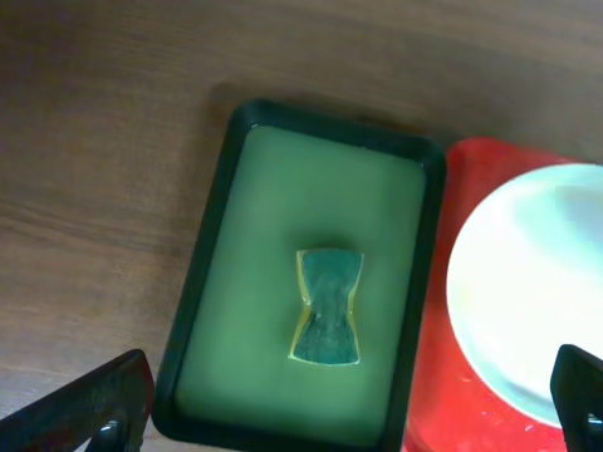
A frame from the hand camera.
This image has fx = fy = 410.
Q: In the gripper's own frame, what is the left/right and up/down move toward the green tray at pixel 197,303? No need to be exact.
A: To line the gripper up with the green tray at pixel 197,303 in its own frame, it should move 13 centimetres left and 13 centimetres down.
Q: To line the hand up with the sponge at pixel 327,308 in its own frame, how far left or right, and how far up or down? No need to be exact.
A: To center the sponge at pixel 327,308 on the tool axis, the gripper moves 2 centimetres left and 13 centimetres down.
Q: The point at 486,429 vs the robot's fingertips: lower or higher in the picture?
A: In the picture, the point at 486,429 appears lower than the robot's fingertips.
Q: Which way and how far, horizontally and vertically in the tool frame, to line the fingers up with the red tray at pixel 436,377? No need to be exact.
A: The sideways and vertical offset from the gripper's axis to the red tray at pixel 436,377 is 7 centimetres right and 20 centimetres down.
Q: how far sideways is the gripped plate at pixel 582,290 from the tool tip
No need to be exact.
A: Roughly 16 centimetres right for the gripped plate at pixel 582,290.
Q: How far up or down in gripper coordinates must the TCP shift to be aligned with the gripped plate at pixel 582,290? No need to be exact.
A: For the arm to point straight at the gripped plate at pixel 582,290, its up/down shift in the gripper's own frame is 9 centimetres down.
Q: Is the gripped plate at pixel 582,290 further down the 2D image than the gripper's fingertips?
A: No.
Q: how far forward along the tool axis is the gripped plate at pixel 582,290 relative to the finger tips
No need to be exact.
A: The gripped plate at pixel 582,290: 17 centimetres.
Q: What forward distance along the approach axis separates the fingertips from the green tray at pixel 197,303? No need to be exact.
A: Roughly 20 centimetres ahead of the tips.
